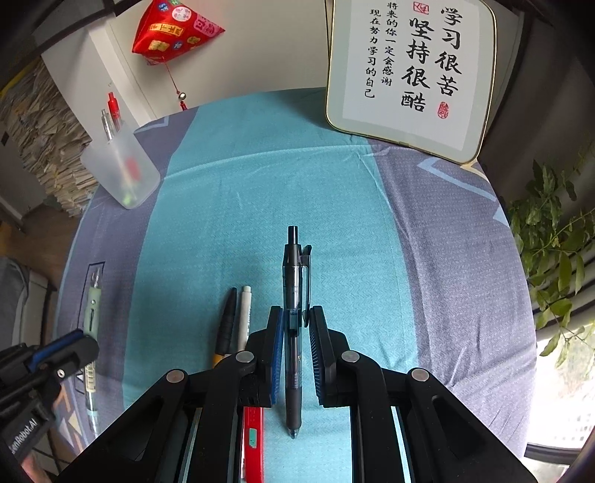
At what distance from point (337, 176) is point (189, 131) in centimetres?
24.6

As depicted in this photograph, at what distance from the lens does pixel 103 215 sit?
0.785ft

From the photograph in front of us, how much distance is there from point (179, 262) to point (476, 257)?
0.278 meters

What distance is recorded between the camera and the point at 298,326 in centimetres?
12.1

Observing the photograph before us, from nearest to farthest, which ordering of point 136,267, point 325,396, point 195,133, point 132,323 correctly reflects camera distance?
1. point 325,396
2. point 132,323
3. point 136,267
4. point 195,133

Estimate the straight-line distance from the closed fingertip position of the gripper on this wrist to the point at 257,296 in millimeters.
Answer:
54

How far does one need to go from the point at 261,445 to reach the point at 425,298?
16.7 centimetres

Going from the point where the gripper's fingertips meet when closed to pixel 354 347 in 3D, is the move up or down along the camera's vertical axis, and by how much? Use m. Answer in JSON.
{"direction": "down", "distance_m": 0.030}

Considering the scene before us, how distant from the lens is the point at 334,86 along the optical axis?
0.686 ft

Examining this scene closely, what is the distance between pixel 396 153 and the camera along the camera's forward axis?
22.1cm

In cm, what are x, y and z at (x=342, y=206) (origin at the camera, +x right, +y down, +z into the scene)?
(4.2, -4.2, 20.1)

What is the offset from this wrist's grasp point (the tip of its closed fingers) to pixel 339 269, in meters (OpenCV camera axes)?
(0.033, -0.024, 0.047)

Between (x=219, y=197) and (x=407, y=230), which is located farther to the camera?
(x=219, y=197)

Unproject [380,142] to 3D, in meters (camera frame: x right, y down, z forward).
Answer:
(0.100, -0.131, 0.234)

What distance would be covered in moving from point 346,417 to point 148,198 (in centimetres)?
30.6

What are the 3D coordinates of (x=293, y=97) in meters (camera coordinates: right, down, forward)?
(-0.003, -0.245, 0.298)

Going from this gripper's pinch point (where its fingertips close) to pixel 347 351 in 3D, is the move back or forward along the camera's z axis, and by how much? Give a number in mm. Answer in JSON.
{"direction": "back", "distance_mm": 48}

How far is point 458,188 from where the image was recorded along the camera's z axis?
7.85 inches

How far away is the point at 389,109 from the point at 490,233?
0.574 feet

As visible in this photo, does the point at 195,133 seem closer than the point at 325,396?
No

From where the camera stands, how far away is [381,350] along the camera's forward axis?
0.479 feet

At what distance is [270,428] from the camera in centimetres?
12.8

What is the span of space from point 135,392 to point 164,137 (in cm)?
36.4

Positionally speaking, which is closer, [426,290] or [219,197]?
[426,290]

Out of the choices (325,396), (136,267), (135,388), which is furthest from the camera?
(136,267)

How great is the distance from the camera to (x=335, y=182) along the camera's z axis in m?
0.213

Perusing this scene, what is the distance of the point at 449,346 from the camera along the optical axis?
0.453 ft
